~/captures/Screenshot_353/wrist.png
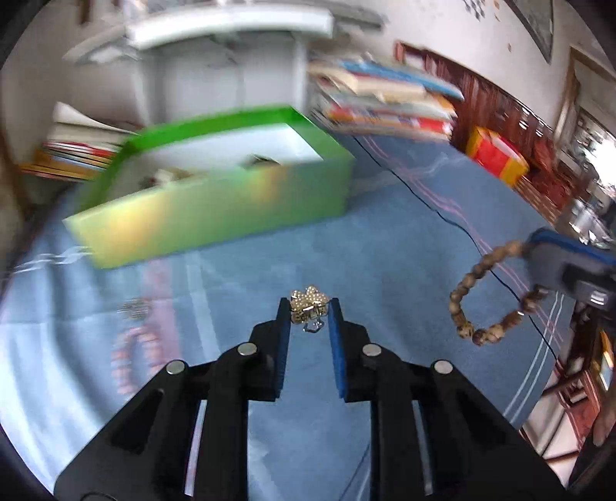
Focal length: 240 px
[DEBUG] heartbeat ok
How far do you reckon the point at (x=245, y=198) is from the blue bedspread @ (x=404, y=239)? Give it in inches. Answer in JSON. {"value_in": 6.5}
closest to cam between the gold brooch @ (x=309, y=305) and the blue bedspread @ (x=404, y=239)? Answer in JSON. {"value": "gold brooch"}
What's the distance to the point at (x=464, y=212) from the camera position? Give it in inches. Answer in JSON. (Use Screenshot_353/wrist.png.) {"value_in": 11.0}
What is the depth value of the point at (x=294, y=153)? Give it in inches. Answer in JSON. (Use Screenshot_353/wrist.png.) {"value_in": 13.1}
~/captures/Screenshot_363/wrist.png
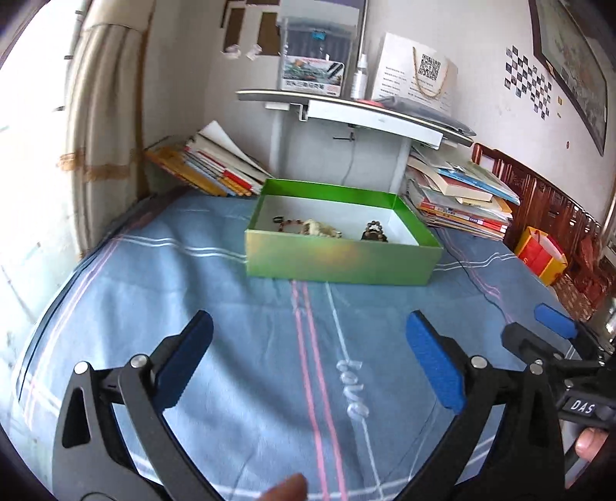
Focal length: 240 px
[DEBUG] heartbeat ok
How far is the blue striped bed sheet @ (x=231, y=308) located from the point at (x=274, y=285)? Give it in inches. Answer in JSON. {"value_in": 2.7}
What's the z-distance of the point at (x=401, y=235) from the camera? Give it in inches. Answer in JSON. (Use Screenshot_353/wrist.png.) {"value_in": 9.5}
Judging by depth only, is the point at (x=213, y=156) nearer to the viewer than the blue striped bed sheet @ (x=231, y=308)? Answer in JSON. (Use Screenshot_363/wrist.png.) {"value": false}
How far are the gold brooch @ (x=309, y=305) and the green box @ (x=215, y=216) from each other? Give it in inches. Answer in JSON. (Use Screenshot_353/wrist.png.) {"value_in": 4.8}
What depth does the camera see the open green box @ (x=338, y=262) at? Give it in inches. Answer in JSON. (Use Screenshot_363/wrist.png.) {"value_in": 12.0}
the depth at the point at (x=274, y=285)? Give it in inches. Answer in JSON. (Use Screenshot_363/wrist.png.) {"value_in": 12.1}
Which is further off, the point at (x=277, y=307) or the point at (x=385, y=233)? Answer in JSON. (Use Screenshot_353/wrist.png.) {"value": "point at (x=385, y=233)"}
